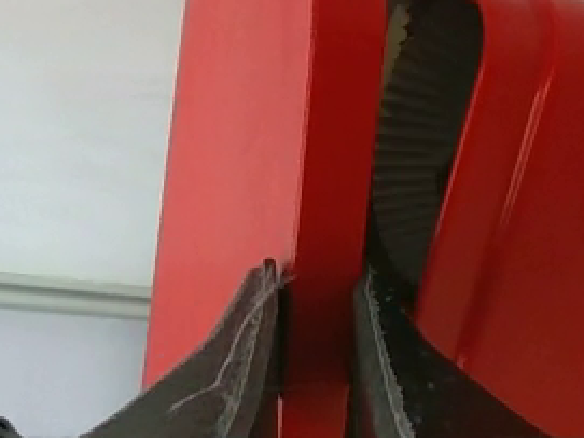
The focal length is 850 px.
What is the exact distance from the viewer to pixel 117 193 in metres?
0.609

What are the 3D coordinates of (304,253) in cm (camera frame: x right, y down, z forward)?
(0.2, 0.5, 13.4)

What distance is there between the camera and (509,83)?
13.7cm

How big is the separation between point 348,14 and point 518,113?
3.5 centimetres

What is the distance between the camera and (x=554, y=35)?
13.7 cm

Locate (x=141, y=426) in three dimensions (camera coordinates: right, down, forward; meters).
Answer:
(-0.014, 0.020, 0.083)

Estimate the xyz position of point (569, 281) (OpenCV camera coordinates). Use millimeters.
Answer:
(51, 11, 152)

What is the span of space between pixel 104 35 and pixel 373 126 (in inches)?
11.79

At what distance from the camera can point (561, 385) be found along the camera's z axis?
0.160m

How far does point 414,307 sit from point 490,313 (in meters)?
0.014

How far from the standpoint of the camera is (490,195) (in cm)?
14.4

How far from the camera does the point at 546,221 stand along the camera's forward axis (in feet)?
0.479

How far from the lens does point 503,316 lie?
0.152 metres

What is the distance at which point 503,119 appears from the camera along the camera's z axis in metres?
0.139

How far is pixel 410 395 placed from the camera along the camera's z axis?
89mm

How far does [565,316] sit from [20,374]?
0.761m
